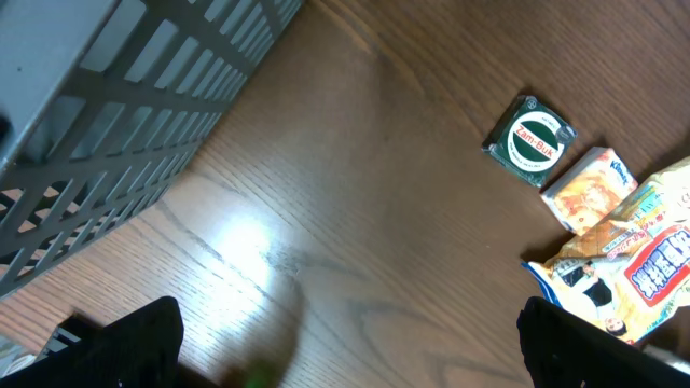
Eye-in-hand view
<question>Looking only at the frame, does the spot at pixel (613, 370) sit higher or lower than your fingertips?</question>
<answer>The spot at pixel (613, 370) is lower in the frame.</answer>
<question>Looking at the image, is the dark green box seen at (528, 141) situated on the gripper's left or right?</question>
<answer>It's right for the dark green box seen at (528, 141).</answer>
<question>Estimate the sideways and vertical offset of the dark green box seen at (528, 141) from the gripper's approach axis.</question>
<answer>Aligning the claw with the dark green box seen at (528, 141) in the gripper's own frame takes 17.0 centimetres right and 2.7 centimetres down.</answer>
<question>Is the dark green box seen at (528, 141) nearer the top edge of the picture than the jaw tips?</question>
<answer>Yes.</answer>
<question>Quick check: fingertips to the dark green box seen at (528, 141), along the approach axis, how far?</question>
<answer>About 24.6 centimetres.</answer>
